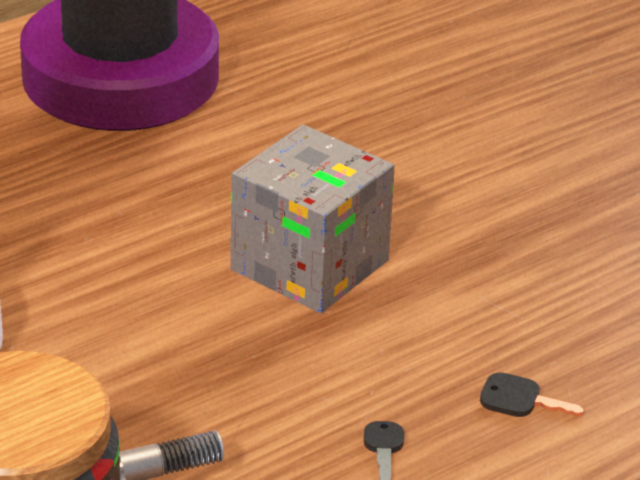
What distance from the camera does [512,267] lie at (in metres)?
1.192

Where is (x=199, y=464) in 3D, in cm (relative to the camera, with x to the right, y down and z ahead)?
(-5.7, 10.6, 102.8)

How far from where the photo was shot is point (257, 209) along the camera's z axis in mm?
1144

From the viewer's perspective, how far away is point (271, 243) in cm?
115.0

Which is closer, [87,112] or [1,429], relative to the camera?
[1,429]

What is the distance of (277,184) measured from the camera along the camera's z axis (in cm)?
113.5

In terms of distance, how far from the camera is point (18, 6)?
5.562 feet

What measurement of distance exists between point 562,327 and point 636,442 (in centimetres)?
9.5

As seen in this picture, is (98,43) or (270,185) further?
(98,43)

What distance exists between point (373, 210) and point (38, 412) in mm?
288

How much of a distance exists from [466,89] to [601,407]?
30.5 cm

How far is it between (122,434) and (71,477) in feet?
0.527

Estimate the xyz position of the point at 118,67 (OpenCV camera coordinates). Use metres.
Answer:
(-0.119, -0.101, 1.281)

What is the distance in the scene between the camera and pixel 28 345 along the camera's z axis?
112.3 cm

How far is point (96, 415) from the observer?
0.924 meters

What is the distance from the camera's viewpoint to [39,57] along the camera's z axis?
1.287 meters

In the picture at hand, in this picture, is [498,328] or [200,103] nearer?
[498,328]

